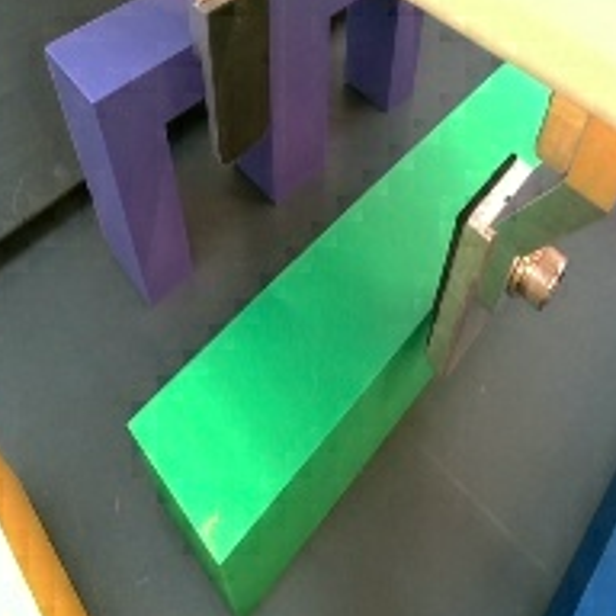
> The spot at pixel [107, 604] is how far from the camera?
around 0.136 metres
> The spot at pixel [219, 27] is how far from the camera?
around 0.162 metres
> The spot at pixel [277, 530] is how far from the camera?
around 0.123 metres
> The spot at pixel [396, 184] is how far from the camera?
around 0.165 metres
> The spot at pixel [251, 229] is how far from the camera?
around 0.208 metres
> The spot at pixel [113, 107] is how far from the camera?
around 0.141 metres
> Judging from the image, how far is the spot at pixel [219, 27] from the spot at pixel [251, 229]?
around 0.063 metres
> The spot at pixel [123, 434] — depth?
around 0.162 metres
